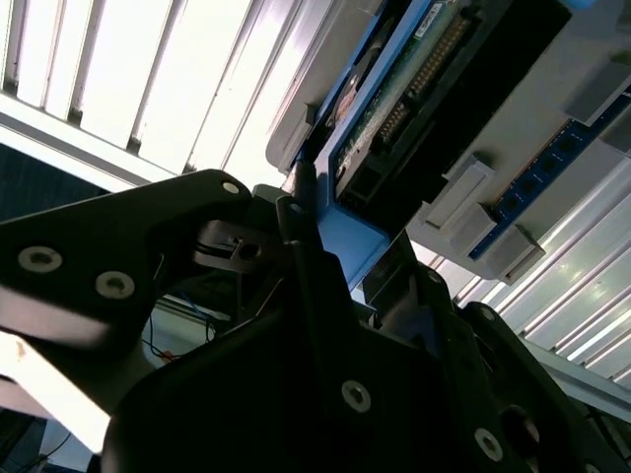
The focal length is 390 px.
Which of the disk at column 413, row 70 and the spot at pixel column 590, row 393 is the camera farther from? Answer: Looks like the spot at pixel column 590, row 393.
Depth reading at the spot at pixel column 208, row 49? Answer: Its depth is about 9.1 inches.
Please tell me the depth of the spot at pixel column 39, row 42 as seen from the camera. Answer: 9.1 inches from the camera.
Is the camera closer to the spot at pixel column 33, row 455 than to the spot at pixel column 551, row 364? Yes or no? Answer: no
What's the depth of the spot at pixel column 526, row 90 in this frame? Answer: Roughly 9.2 inches.
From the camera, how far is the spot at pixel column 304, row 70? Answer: I'd estimate 9.4 inches.
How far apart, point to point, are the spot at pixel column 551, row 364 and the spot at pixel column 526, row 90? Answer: The distance is about 10.7 inches.
